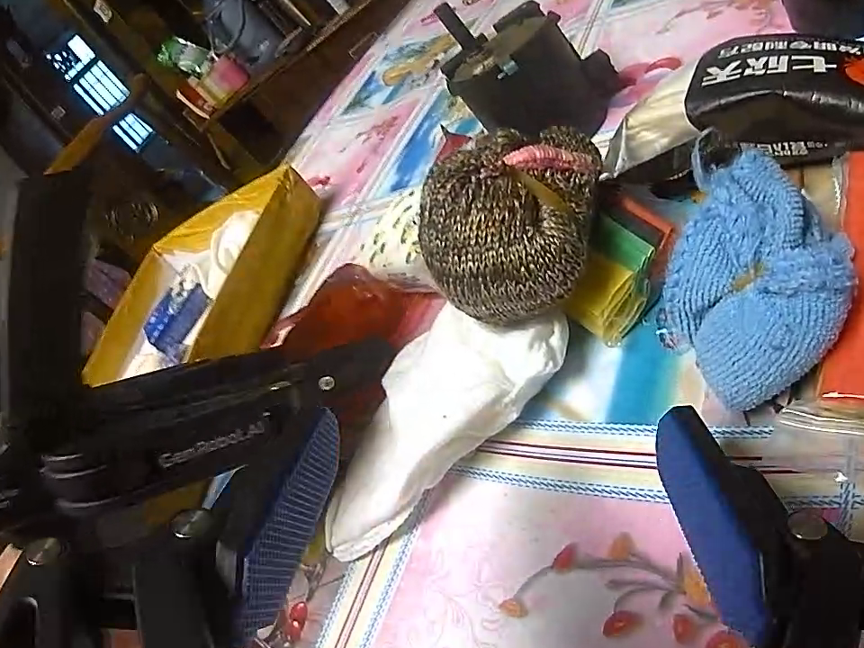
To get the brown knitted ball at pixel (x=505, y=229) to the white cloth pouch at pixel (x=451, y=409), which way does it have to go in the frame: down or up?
down

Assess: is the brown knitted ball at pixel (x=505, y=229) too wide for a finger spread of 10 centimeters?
nope

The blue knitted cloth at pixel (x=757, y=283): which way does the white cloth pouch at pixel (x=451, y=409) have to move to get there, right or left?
right

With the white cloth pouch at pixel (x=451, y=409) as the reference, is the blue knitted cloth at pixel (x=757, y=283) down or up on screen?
up

